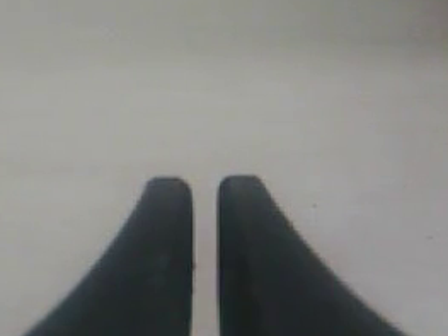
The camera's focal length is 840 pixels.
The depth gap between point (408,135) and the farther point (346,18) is 4 in.
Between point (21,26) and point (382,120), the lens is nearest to point (382,120).
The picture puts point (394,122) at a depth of 18 in.
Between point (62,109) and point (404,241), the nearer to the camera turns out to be point (404,241).
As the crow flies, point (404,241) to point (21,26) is 11 in.
